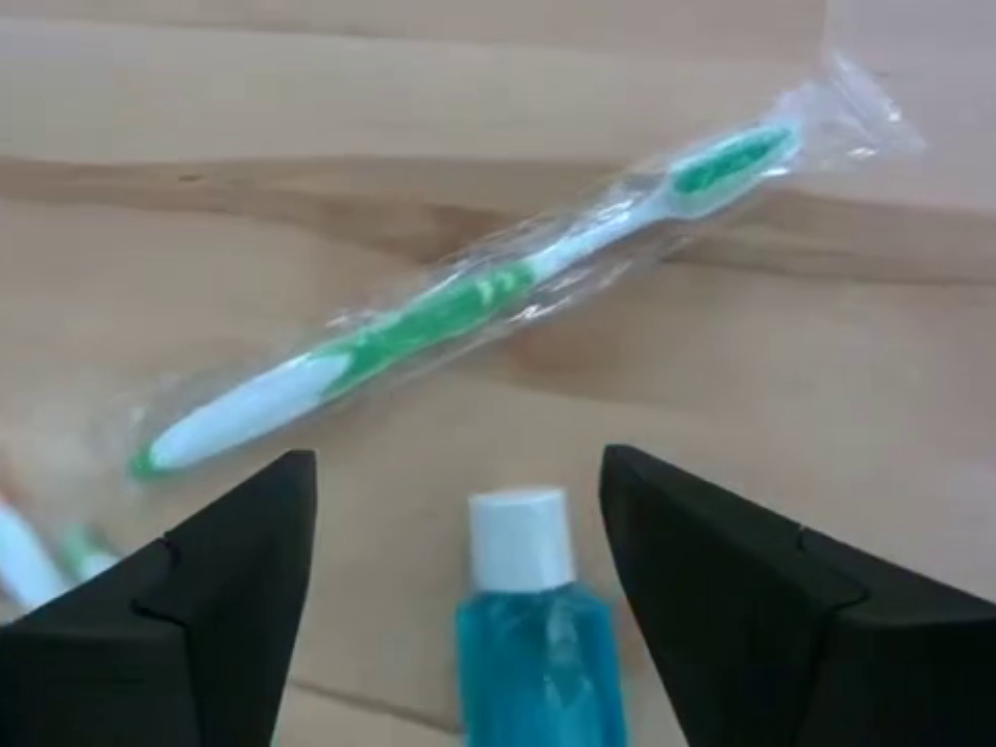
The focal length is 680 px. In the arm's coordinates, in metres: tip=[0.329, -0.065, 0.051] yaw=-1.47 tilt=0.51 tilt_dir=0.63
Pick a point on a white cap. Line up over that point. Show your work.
White cap: at (521, 544)
Spot straight below the gripper: (515, 461)
Offset right in the picture ≈ 0.003 m
Offset up in the picture ≈ -0.017 m
Picture right, in the arm's axes = (cos(yaw), sin(yaw)) = (cos(-1.47), sin(-1.47)) = (0.101, -0.995)
Picture up, in the arm's axes = (-sin(yaw), cos(yaw)) = (0.995, 0.101)
Move = offset right × picture right + offset up × picture up = 0.003 × (0.101, -0.995) + (-0.017) × (0.995, 0.101) = (-0.017, -0.005) m
Goal = tip + move = (0.329, -0.065) + (-0.017, -0.005) = (0.312, -0.070) m
Distance to move = √((-0.017)² + (-0.005)²) = 0.018 m
Lined up already (within 0.02 m)? 0.018 < 0.02, so yes
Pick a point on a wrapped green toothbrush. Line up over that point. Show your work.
Wrapped green toothbrush: at (463, 314)
Spot straight below the gripper: (515, 461)
Offset right in the picture ≈ -0.011 m
Offset up in the picture ≈ 0.036 m
Picture right, in the arm's axes = (cos(yaw), sin(yaw)) = (cos(-1.47), sin(-1.47)) = (0.101, -0.995)
Picture up, in the arm's axes = (-sin(yaw), cos(yaw)) = (0.995, 0.101)
Move = offset right × picture right + offset up × picture up = -0.011 × (0.101, -0.995) + 0.036 × (0.995, 0.101) = (0.035, 0.015) m
Goal = tip + move = (0.329, -0.065) + (0.035, 0.015) = (0.364, -0.050) m
Distance to move = √(0.035² + 0.015²) = 0.038 m
Lined up already (within 0.02 m)? 0.038 ≥ 0.02, so no
